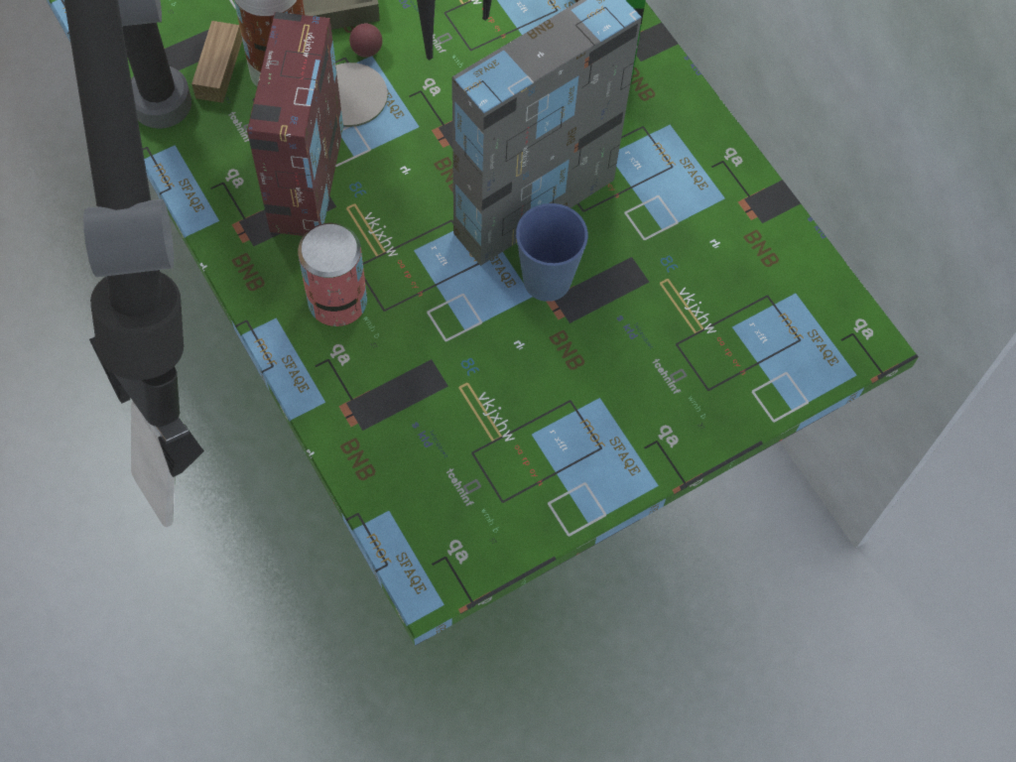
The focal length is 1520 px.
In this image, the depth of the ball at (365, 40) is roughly 1.81 metres.
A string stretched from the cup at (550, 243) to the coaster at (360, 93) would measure 0.32 metres.
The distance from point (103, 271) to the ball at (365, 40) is 0.73 metres.
